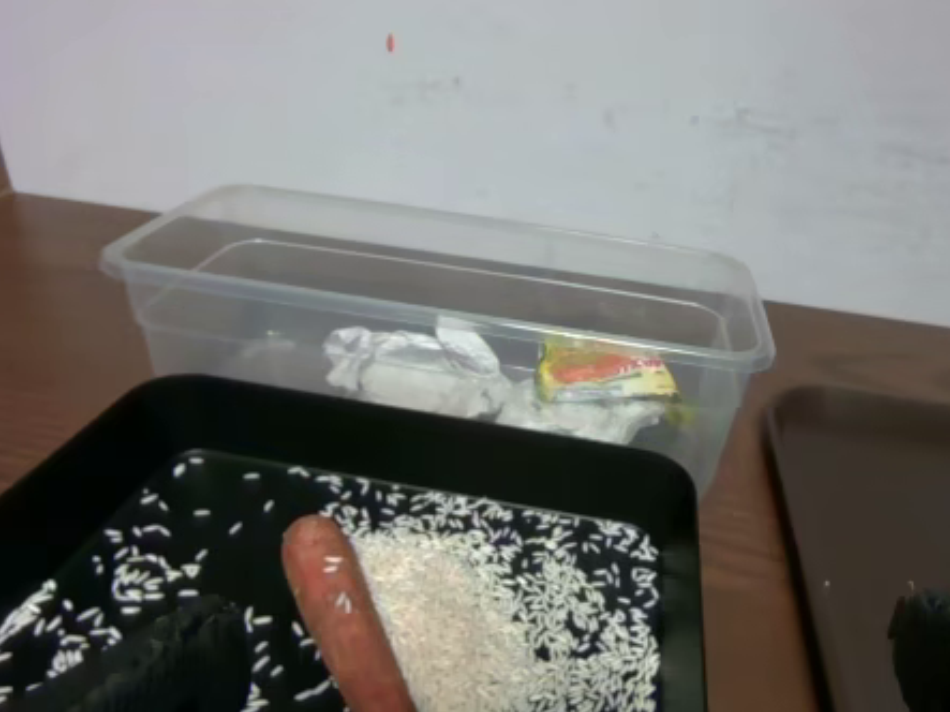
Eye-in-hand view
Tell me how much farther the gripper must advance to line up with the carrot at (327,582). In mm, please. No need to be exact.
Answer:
135 mm
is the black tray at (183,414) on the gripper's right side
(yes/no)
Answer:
no
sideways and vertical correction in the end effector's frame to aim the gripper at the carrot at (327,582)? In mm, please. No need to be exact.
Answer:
91 mm to the left, then 114 mm down
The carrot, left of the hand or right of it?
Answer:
left
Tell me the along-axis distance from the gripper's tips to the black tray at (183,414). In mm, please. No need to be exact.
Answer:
235 mm
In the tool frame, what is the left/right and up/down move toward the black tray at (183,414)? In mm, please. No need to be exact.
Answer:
193 mm to the left, then 96 mm down
